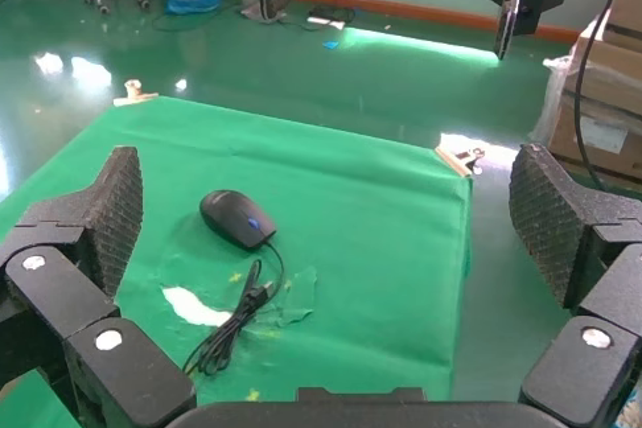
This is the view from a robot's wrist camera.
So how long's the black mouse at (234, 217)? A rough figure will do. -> Roughly 0.09m at its longest.
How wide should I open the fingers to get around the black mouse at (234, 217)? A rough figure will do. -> Just about 0.05m.
